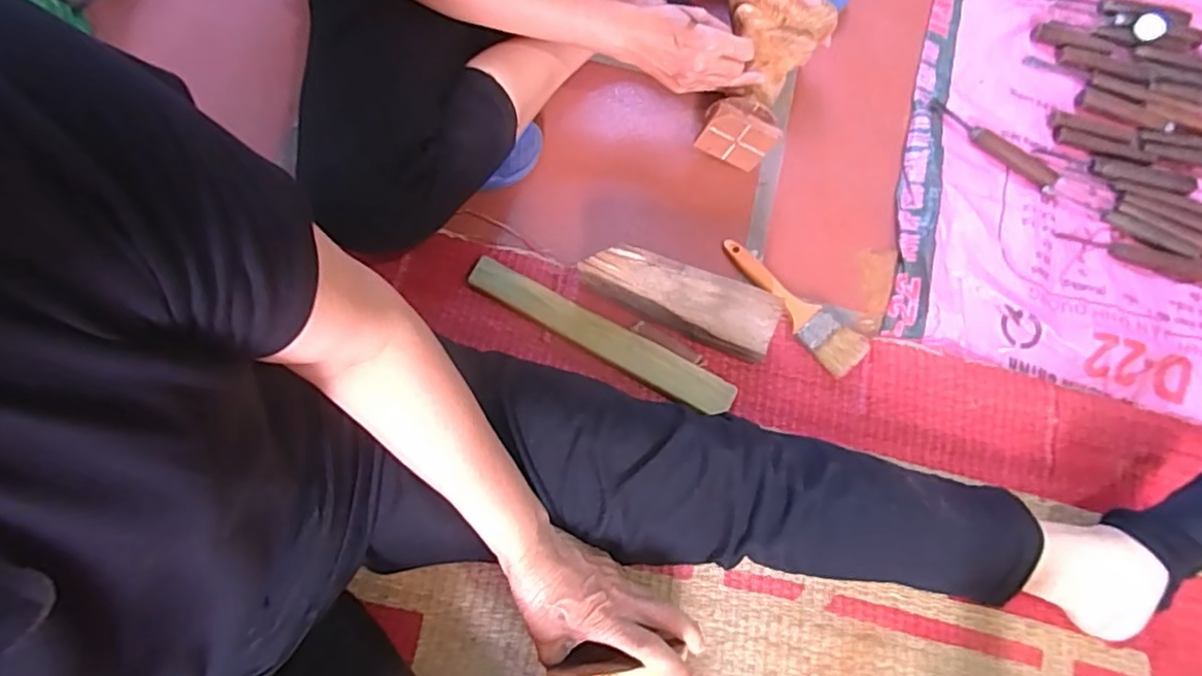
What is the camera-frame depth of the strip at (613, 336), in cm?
61.6
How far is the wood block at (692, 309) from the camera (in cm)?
61.3
